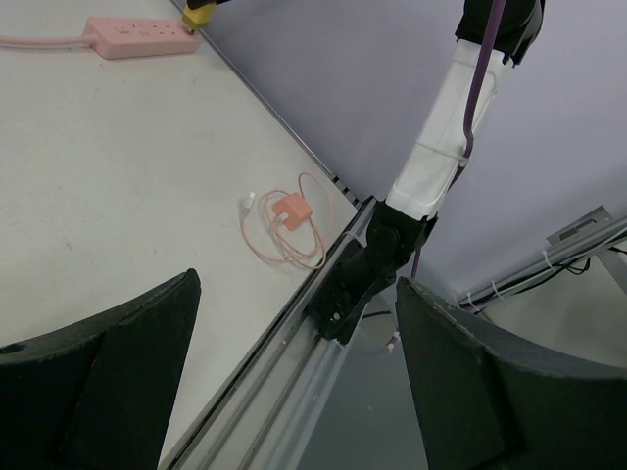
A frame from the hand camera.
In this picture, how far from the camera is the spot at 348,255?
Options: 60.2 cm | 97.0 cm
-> 60.2 cm
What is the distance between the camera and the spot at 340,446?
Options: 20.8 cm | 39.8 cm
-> 39.8 cm
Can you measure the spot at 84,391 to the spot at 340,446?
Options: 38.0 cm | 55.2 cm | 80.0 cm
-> 38.0 cm
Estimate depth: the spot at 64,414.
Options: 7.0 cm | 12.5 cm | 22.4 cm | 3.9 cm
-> 7.0 cm
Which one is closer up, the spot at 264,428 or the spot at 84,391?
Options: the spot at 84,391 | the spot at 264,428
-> the spot at 84,391
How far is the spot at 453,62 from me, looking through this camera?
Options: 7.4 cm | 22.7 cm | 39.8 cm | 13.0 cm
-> 39.8 cm
